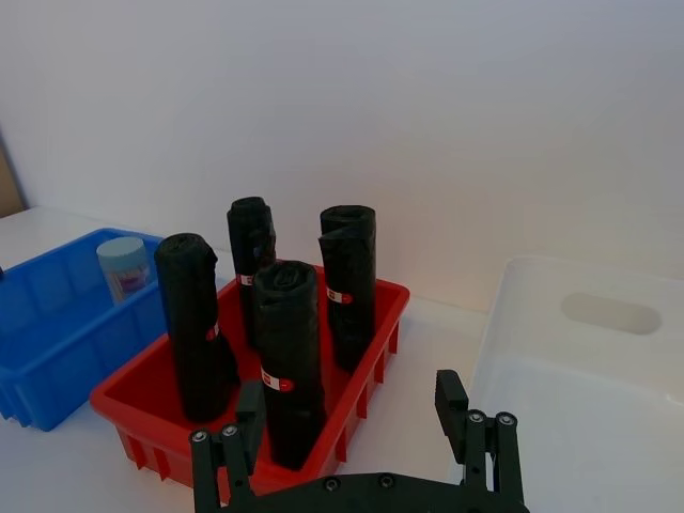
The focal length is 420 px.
Operator: The blue box at (44,321): how much farther than the spot at pixel (170,470) (inches)? Roughly is fine.
Robot: Approx. 7 inches
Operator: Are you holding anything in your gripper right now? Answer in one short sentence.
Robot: No, the gripper's fingers are open with nothing held between them.
Operator: What's the depth of the jar at (125,267) in this frame (inches)? Roughly is fine.
Robot: Approx. 18 inches
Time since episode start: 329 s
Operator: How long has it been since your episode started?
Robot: 329 seconds
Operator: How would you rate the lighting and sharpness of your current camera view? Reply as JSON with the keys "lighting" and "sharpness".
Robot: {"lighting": "somewhat dim", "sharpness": "slightly soft"}
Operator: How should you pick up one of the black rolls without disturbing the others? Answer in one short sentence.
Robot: Grip it gently around its sides and lift it straight up so it doesn't knock over its neighbours.
